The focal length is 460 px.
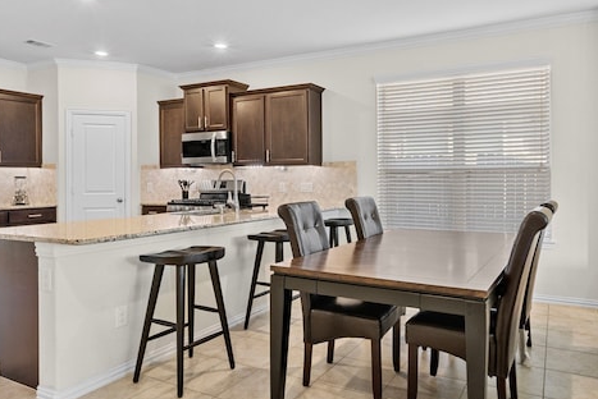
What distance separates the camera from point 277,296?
7.30 feet

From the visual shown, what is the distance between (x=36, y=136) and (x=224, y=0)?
356 centimetres

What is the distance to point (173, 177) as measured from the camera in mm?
6529

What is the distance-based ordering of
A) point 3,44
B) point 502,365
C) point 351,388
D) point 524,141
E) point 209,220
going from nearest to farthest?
point 502,365, point 351,388, point 209,220, point 524,141, point 3,44

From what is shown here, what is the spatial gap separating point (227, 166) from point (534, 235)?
15.3 ft

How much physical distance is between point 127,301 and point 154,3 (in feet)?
8.09

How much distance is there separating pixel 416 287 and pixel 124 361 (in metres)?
1.98

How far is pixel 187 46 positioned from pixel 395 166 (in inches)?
105

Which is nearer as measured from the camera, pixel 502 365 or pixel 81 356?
pixel 502 365

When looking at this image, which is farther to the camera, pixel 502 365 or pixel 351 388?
pixel 351 388

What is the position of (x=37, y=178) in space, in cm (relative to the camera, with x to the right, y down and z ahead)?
(-331, -28, 617)

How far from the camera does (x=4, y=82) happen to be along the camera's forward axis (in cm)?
600

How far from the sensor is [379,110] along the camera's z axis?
16.5 feet

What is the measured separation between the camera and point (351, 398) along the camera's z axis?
8.26 feet

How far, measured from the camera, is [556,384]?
258 centimetres

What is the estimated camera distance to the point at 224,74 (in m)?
6.16

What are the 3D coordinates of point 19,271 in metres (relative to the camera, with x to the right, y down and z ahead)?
(-1.59, 0.41, 2.81)

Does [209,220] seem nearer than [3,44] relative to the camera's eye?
Yes

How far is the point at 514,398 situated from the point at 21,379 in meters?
2.77

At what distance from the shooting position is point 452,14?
4.00 metres

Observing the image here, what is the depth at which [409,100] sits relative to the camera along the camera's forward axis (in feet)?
15.9

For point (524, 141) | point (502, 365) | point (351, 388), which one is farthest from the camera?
point (524, 141)

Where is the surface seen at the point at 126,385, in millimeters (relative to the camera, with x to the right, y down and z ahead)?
(-983, 1064, 2787)
